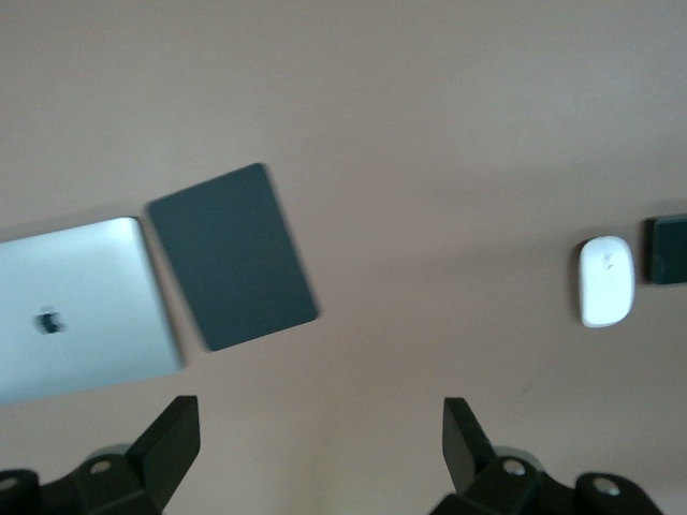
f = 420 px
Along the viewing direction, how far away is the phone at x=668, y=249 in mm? About 494 mm.
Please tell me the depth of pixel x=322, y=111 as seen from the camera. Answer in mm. About 482 mm.
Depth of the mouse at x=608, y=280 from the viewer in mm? About 496 mm.
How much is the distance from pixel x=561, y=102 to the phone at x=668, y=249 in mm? About 219 mm.
